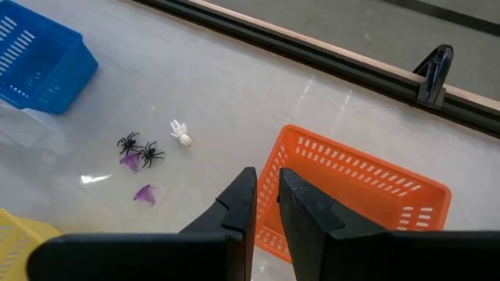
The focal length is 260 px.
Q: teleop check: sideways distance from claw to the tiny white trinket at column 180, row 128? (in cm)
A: Left by 9cm
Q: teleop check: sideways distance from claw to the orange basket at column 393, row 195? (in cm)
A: Right by 14cm
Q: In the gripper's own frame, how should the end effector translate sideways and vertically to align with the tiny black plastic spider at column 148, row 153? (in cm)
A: Left by 13cm, down by 7cm
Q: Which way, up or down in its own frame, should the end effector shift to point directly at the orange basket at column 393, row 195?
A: Down
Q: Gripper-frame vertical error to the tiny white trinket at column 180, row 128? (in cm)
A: Down by 4cm
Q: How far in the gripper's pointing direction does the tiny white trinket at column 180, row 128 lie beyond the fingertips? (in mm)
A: 199mm
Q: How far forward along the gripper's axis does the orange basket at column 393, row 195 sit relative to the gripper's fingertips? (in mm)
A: 129mm
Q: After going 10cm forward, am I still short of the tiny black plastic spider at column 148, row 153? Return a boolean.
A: True
